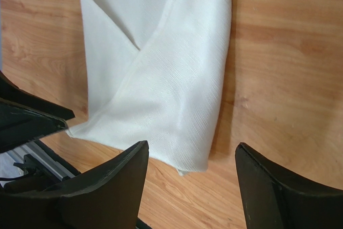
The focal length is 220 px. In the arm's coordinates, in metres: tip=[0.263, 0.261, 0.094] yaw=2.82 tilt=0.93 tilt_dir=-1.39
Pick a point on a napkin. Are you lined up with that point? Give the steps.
Napkin: at (166, 86)
Going straight down, the gripper lands at: (235, 131)
Offset right in the image ~ -0.086 m
Offset up in the image ~ 0.047 m
Image right, in the arm's axes = (cos(yaw), sin(yaw)) = (cos(2.82), sin(2.82)) = (-0.949, 0.316)
Image up, in the arm's axes = (-sin(yaw), cos(yaw)) = (-0.316, -0.949)
Move = offset right * image right + offset up * image up = -0.086 * (-0.949, 0.316) + 0.047 * (-0.316, -0.949) = (0.067, -0.072) m
Goal = tip + move = (0.263, 0.261) + (0.067, -0.072) = (0.330, 0.189) m
Length of the move = sqrt(0.067**2 + (-0.072)**2) = 0.098 m
Lined up (within 0.02 m)? 0.098 >= 0.02, so no
